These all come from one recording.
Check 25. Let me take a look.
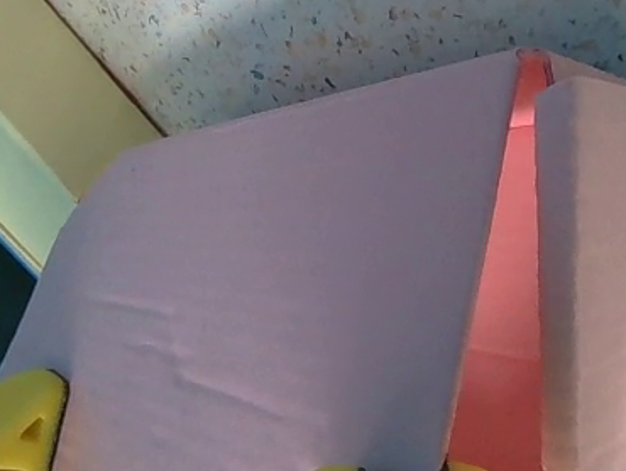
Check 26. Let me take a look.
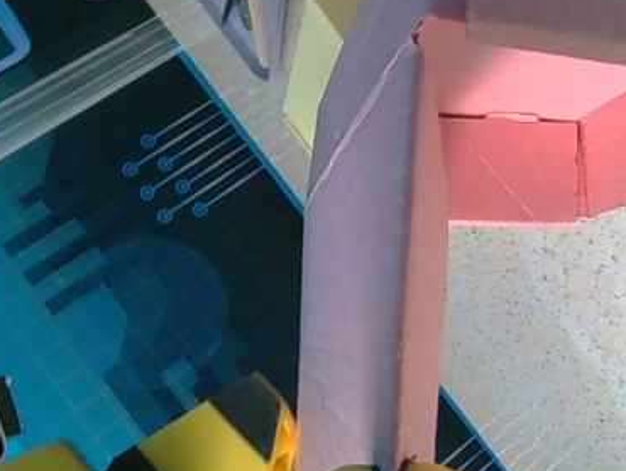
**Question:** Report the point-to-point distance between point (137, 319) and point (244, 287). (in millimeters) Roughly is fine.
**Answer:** 129

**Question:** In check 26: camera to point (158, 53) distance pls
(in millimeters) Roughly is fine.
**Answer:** 866

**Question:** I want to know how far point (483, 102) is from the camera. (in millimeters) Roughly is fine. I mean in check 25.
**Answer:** 92

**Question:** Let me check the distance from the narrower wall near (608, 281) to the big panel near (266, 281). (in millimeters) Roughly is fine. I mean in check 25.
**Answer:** 60

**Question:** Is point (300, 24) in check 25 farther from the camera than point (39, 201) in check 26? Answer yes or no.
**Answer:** No.

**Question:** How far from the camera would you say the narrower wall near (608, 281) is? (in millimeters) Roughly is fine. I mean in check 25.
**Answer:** 95

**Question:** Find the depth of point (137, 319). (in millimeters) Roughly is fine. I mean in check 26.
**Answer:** 808

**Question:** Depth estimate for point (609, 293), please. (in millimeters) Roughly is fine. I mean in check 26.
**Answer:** 325

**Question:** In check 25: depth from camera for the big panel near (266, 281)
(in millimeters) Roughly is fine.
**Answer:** 124

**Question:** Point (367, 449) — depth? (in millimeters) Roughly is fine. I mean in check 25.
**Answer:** 91

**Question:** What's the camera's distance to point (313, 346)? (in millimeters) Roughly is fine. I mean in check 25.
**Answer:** 108

